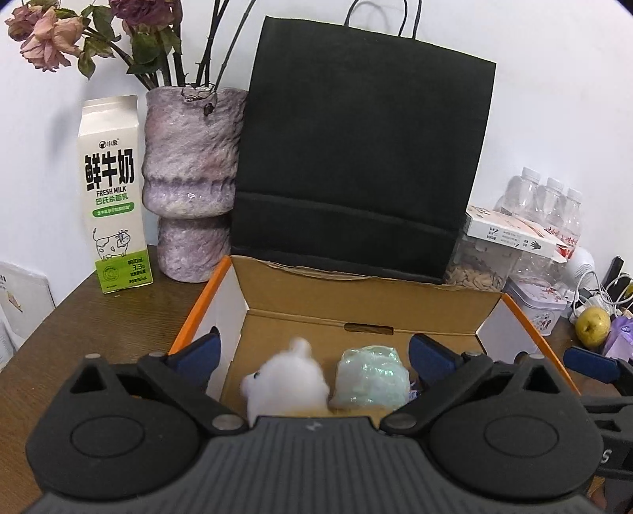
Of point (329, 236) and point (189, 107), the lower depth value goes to point (189, 107).
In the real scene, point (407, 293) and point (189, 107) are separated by 30.4 cm, point to point.
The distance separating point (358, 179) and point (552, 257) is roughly 26.9 cm.
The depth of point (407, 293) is 31.0 cm.
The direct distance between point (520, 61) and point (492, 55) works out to 5.5 cm.
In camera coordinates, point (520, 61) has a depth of 29.3 cm.
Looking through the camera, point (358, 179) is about 29.7 cm away.
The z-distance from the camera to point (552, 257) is 28.6 cm.
